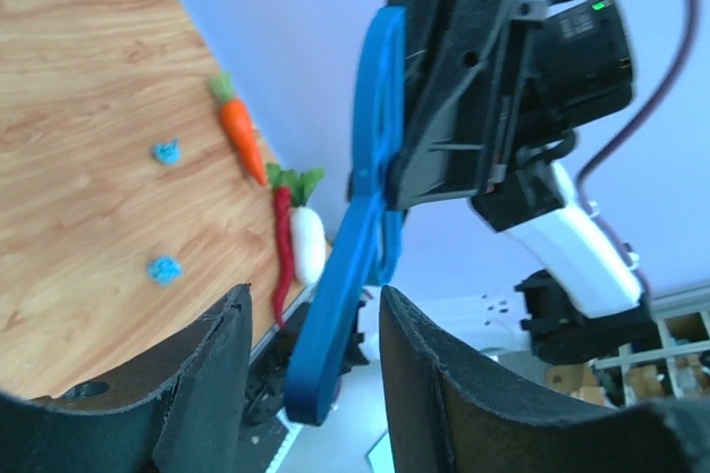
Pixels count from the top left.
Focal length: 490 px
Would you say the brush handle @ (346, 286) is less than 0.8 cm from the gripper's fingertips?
Nope

